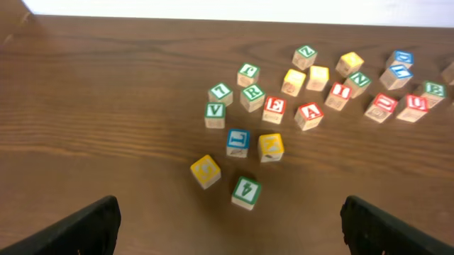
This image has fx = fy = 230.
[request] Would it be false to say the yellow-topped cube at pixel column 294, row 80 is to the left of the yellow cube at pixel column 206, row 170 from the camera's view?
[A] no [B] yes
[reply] B
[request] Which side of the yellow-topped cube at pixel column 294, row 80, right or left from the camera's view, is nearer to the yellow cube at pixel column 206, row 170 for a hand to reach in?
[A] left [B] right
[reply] A
